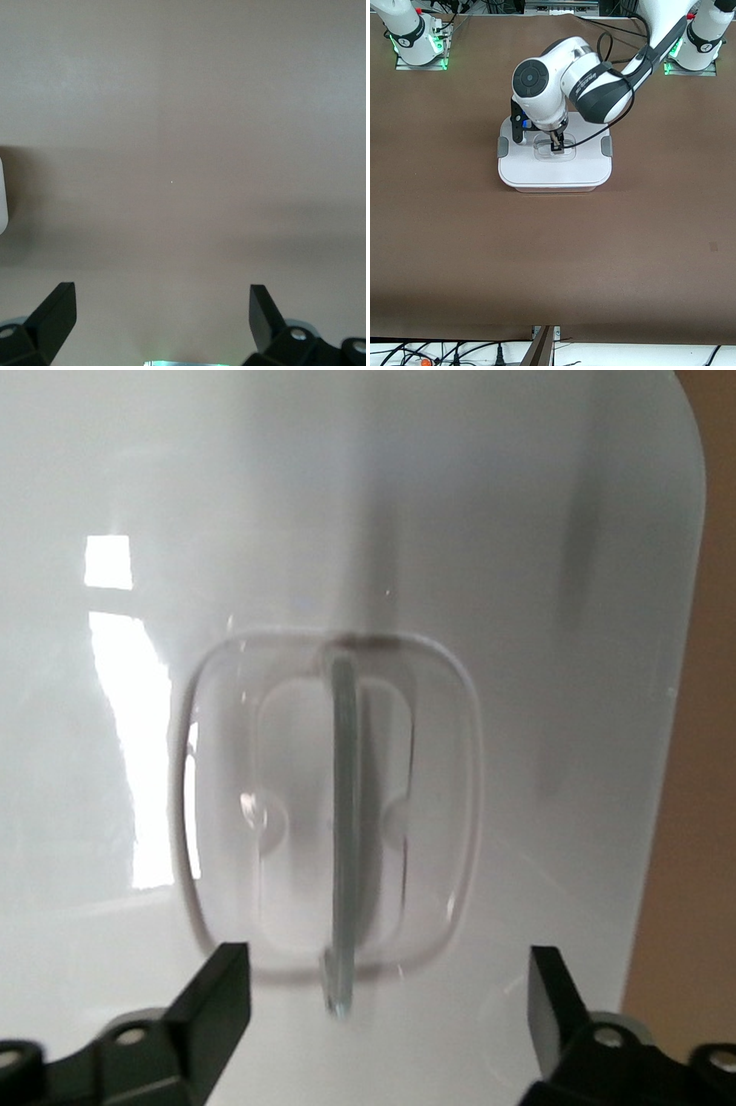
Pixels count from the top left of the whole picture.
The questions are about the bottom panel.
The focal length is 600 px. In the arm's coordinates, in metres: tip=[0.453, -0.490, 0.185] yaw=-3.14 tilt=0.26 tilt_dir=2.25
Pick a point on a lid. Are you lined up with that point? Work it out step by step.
Lid: at (131, 677)
Spot straight below the gripper: (373, 864)
Error right in the picture ≈ -0.075 m
Error up in the picture ≈ 0.074 m
Picture right, in the arm's axes = (cos(yaw), sin(yaw)) = (cos(-3.14), sin(-3.14)) = (-1.000, -0.002)
Picture up, in the arm's axes = (-sin(yaw), cos(yaw)) = (0.002, -1.000)
Move = error right × picture right + error up × picture up = -0.075 × (-1.000, -0.002) + 0.074 × (0.002, -1.000) = (0.075, -0.074) m
Target = tip + move = (0.453, -0.490) + (0.075, -0.074) = (0.528, -0.564) m
Length of the move = √(0.075² + (-0.074)²) = 0.105 m
Lined up (within 0.02 m)? 0.105 ≥ 0.02, so no
